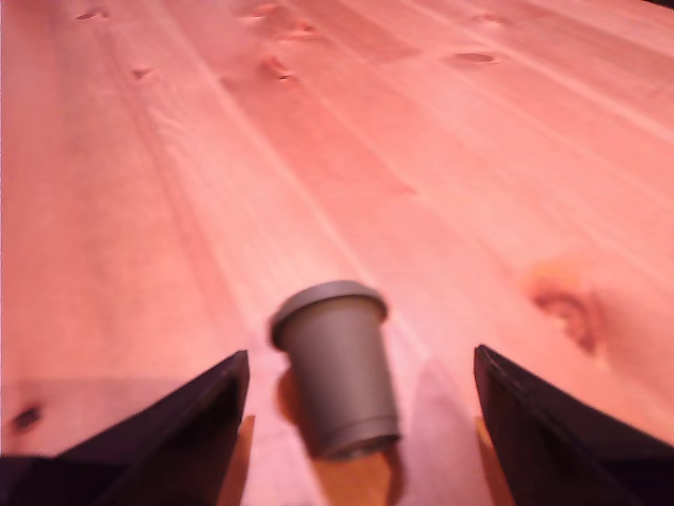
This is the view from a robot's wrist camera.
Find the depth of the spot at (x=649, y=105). The z-distance from the camera to the spot at (x=649, y=105) is 269 millimeters.
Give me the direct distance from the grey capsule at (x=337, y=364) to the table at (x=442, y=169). A straight line from the grey capsule at (x=337, y=364) to the table at (x=442, y=169) would be 138 millimeters long.
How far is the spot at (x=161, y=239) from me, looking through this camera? The spot at (x=161, y=239) lies at roughly 195 millimeters from the camera.
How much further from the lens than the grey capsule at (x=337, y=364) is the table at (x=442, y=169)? Relative to the camera, the table at (x=442, y=169) is deeper than the grey capsule at (x=337, y=364) by 109 millimeters.
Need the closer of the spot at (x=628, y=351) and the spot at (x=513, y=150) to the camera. From the camera's viewpoint, the closer of the spot at (x=628, y=351) and the spot at (x=513, y=150) is the spot at (x=628, y=351).
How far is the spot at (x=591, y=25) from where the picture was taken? In camera coordinates, the spot at (x=591, y=25) has a depth of 362 millimeters.
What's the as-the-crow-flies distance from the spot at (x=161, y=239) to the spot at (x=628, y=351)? The straight-line distance between the spot at (x=161, y=239) and the spot at (x=628, y=351) is 174 millimeters.
